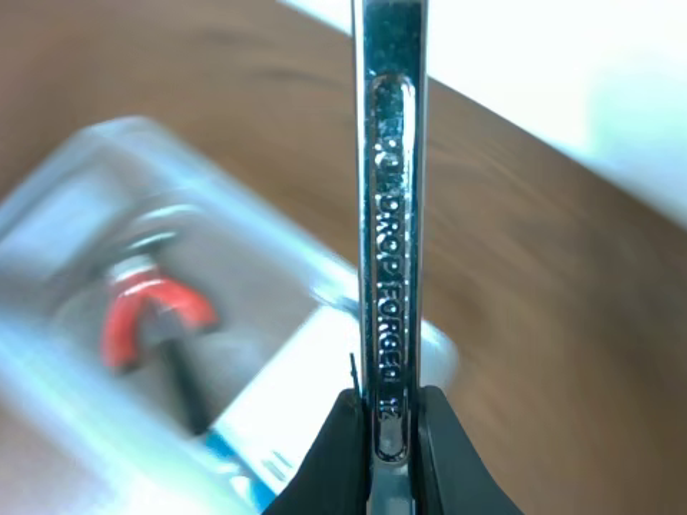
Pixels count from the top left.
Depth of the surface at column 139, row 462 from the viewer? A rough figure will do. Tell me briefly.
Roughly 15 inches from the viewpoint.

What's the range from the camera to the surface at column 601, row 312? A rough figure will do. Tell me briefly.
The depth is 16 inches.

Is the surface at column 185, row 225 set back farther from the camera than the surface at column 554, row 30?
Yes

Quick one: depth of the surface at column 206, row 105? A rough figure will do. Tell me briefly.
Around 19 inches.

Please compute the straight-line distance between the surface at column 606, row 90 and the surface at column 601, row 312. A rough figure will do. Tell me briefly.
8 inches or so.

